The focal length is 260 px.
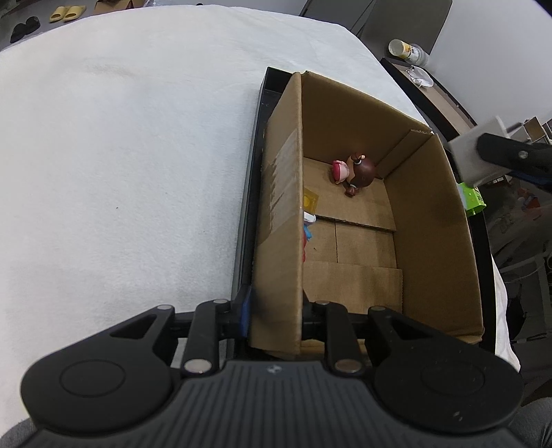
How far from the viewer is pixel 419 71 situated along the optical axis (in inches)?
24.99

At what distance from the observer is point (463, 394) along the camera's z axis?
39 mm

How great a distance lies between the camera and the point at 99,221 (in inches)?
6.96

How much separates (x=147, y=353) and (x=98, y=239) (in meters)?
0.155

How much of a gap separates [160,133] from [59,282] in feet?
0.554

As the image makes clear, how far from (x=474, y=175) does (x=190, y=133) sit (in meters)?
0.250

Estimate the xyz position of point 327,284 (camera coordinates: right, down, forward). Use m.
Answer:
(0.045, 0.046, 0.207)

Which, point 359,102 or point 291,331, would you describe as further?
point 359,102

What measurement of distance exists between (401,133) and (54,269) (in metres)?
0.332

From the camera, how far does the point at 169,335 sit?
8.3cm

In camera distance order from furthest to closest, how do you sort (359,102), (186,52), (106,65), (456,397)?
(186,52), (106,65), (359,102), (456,397)

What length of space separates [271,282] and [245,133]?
18.4 cm

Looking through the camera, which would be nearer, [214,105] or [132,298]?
[132,298]

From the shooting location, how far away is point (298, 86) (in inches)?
6.36

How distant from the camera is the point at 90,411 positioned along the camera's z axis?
0.035m

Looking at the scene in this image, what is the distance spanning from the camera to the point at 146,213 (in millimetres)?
195

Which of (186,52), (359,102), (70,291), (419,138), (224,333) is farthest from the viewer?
(186,52)

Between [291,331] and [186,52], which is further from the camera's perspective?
[186,52]

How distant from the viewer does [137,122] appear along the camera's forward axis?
0.731 ft

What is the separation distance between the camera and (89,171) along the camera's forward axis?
187 mm

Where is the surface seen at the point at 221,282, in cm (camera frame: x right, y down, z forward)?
(-4.1, 4.2, 19.6)

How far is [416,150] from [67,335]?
1.171ft

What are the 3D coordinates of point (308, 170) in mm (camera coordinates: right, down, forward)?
(36, -60, 255)
